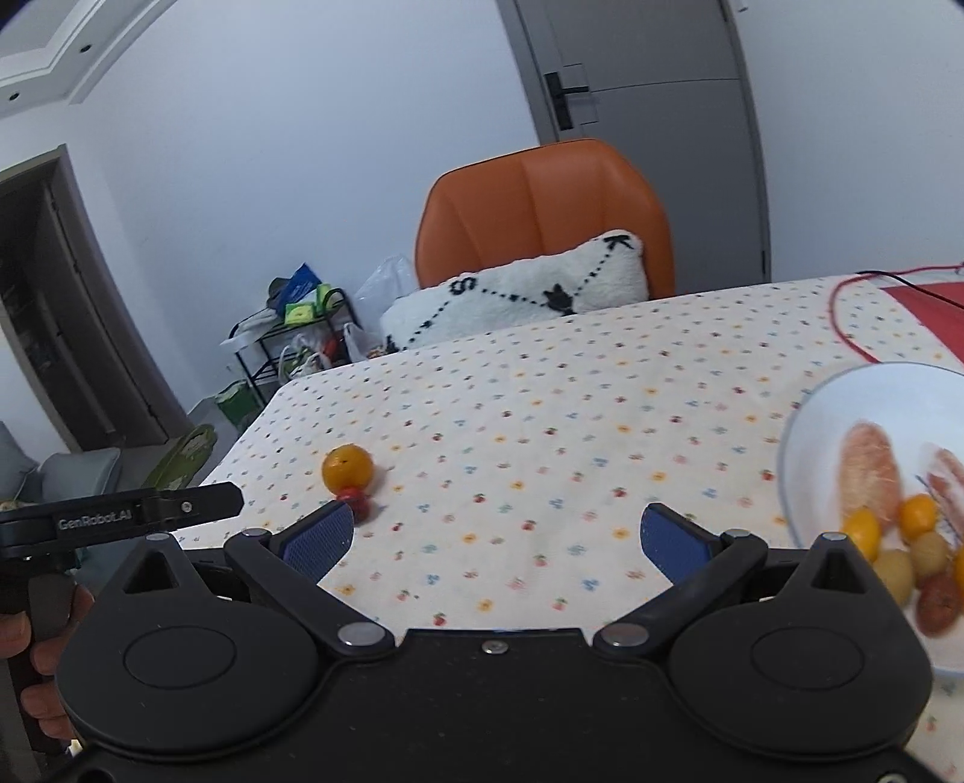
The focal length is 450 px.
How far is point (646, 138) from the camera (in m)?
1.447
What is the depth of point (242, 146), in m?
1.591
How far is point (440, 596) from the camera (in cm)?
22.6
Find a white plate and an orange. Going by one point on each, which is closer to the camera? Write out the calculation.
White plate: pixel (878, 393), depth ≈ 20.1 cm
Orange: pixel (349, 466), depth ≈ 30.0 cm
Compare the depths: 20.1 < 30.0
Answer: white plate
